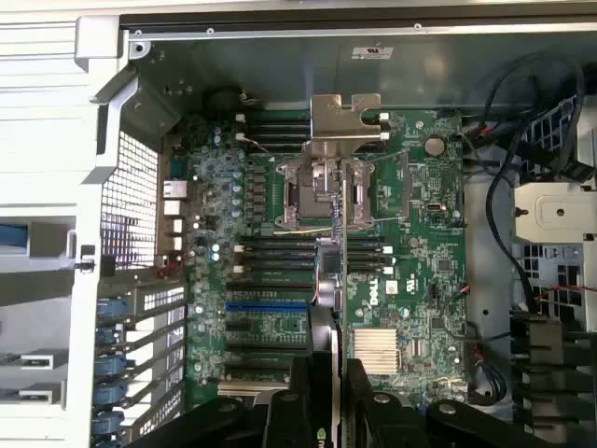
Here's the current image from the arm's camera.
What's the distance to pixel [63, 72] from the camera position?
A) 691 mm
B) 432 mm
B
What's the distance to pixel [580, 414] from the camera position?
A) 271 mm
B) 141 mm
A
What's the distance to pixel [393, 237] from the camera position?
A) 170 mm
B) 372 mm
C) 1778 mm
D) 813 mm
B
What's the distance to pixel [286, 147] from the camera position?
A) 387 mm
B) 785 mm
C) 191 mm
A
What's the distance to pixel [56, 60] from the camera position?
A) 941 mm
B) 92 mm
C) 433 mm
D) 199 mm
C
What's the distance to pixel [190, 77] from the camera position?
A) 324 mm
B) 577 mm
A
